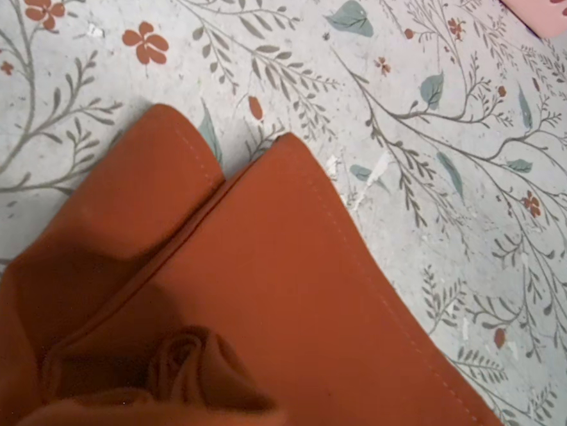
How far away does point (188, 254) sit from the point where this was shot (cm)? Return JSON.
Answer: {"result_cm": 12.4}
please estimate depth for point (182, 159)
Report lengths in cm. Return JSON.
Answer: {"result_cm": 13.5}
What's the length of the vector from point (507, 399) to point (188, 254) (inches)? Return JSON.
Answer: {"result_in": 6.8}
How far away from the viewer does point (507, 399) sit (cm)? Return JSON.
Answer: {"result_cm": 22.6}
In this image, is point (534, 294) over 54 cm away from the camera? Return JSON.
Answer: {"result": false}
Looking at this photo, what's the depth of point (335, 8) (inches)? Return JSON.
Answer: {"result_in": 9.0}
